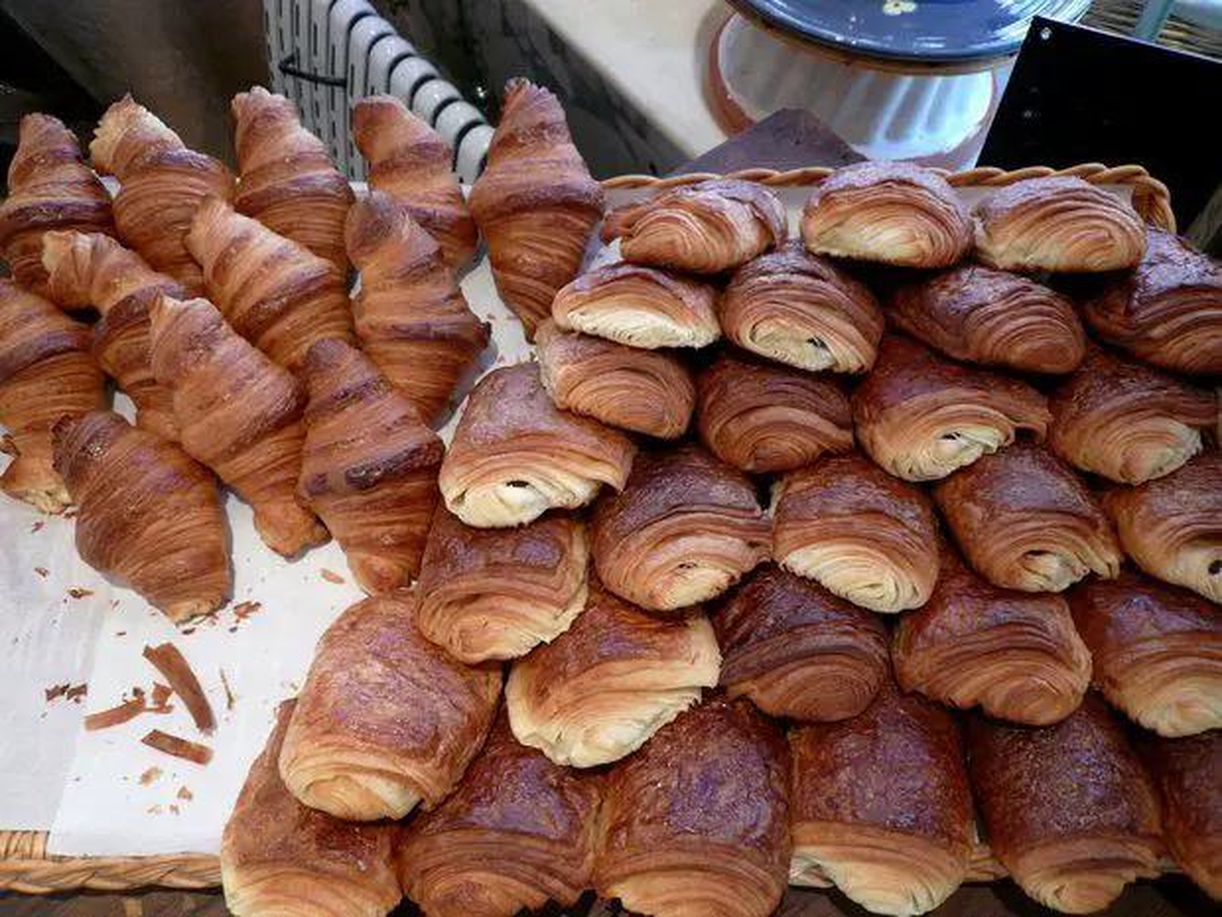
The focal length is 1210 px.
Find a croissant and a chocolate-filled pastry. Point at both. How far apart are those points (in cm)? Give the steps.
Croissant: at (535, 202), depth ≈ 68.5 cm
Chocolate-filled pastry: at (385, 716), depth ≈ 51.9 cm
Difference across the image ≈ 26.1 cm
Depth difference = 68.5 - 51.9 = 16.6 cm
Distance = √(difference across the image² + depth difference²) = √(26.1² + 16.6²) = 30.9 cm
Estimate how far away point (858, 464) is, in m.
0.574
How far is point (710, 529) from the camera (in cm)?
54.2
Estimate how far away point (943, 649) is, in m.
0.539
